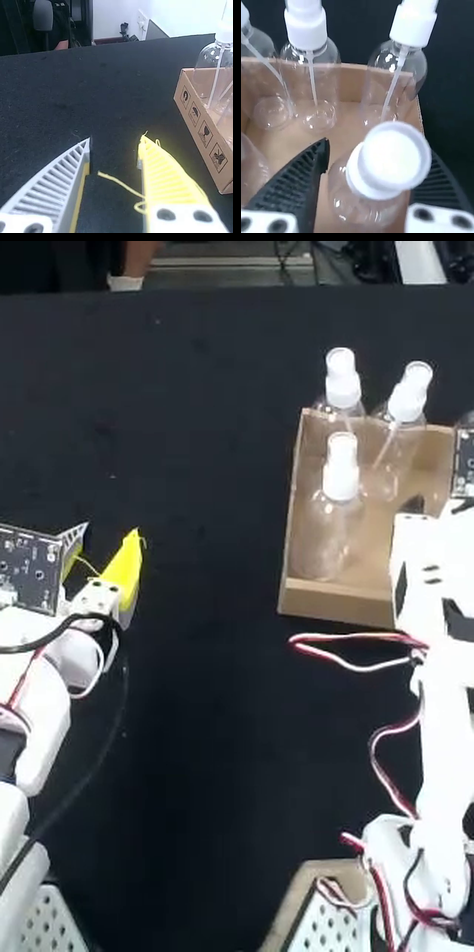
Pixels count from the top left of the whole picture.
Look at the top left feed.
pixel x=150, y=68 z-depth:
40.7 centimeters
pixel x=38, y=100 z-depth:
32.4 centimeters
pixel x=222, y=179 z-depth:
21.5 centimeters
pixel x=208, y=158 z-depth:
24.2 centimeters
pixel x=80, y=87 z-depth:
35.3 centimeters
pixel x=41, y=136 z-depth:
27.6 centimeters
